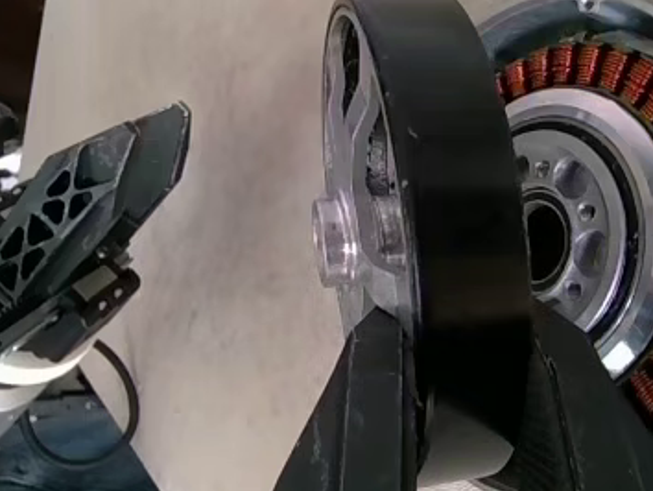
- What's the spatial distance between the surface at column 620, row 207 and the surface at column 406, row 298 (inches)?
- Just about 2.9 inches.
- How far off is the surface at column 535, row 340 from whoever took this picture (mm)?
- Maybe 82 millimetres.
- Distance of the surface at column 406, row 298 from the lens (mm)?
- 83 millimetres or so.
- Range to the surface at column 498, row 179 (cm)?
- 8.1 centimetres from the camera.
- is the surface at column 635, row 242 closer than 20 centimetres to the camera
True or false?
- True.
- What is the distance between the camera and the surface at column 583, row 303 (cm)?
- I'd estimate 14.2 centimetres.
